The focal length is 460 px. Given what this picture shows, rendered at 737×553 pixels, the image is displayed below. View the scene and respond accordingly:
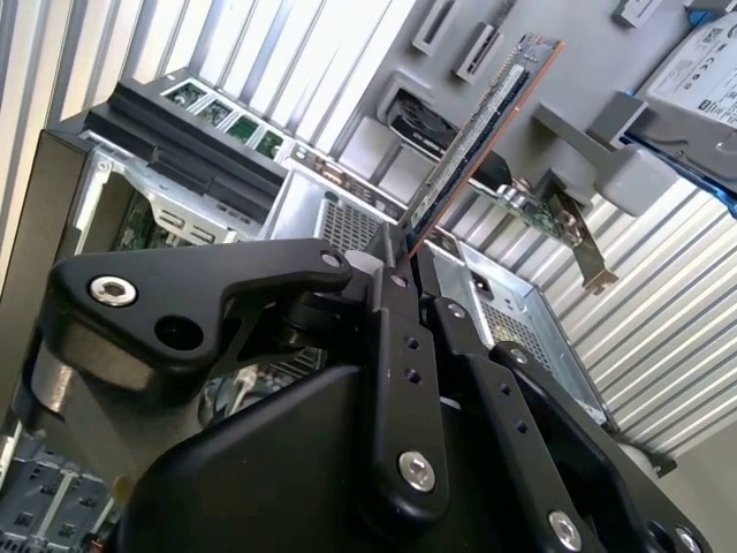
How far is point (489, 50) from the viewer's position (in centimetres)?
30.0

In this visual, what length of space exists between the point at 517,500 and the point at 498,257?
14.20 inches

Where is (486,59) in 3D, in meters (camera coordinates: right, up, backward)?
(0.080, 0.145, -0.303)

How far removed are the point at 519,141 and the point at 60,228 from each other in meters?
0.308

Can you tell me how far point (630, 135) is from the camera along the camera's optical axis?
12.65 inches

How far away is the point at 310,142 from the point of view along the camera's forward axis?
357mm

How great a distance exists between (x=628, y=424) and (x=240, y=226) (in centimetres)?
53.1

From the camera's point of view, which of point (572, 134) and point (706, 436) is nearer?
point (572, 134)

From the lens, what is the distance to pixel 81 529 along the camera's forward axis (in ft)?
1.351

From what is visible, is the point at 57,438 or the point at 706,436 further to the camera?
the point at 706,436

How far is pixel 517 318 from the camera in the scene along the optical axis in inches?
14.89

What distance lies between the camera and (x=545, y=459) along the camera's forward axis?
79 mm

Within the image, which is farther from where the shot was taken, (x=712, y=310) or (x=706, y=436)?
(x=706, y=436)

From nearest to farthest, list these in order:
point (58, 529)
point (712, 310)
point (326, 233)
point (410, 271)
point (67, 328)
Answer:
point (67, 328) < point (410, 271) < point (326, 233) < point (58, 529) < point (712, 310)

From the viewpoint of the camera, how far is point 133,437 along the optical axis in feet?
0.219

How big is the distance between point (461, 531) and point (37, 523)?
48.3 centimetres

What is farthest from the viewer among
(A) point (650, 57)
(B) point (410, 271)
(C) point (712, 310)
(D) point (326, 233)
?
(C) point (712, 310)

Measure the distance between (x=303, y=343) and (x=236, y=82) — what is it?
28.8 cm

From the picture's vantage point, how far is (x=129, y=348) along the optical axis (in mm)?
63

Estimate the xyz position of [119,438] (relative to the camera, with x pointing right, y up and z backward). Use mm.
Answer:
(-37, -24, -67)

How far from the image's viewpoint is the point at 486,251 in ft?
1.344

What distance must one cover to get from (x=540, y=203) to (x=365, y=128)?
0.146m

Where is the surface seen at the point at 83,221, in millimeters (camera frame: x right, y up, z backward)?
(-136, 26, -217)
